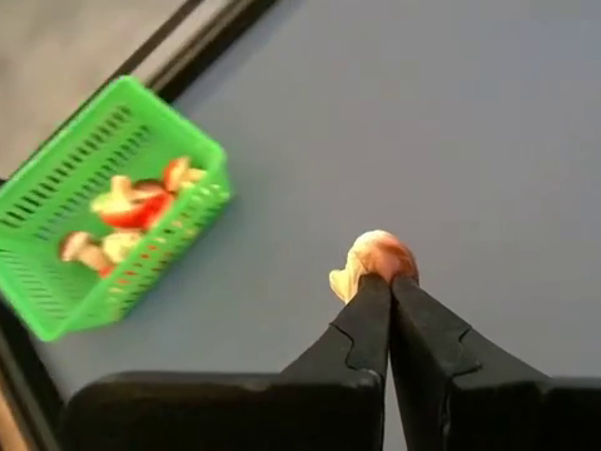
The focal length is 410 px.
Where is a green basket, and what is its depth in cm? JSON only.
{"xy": [127, 133], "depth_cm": 30.8}
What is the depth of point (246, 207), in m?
0.30
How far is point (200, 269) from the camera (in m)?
0.30
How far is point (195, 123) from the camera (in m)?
0.34
